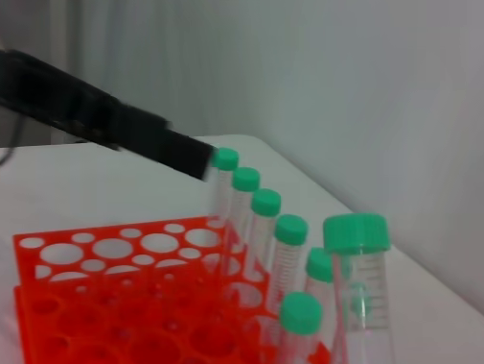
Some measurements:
I need to know which is nearer the camera, the green cap at (301, 313) or the test tube rack at (158, 271). Reply in plain English.
Weighing the green cap at (301, 313) against the test tube rack at (158, 271) for camera distance, the nearer is the green cap.
For my lab report, what is the width of the green cap at (301, 313)? Reply in plain English.
Edge to edge, the green cap at (301, 313) spans 2.0 centimeters.
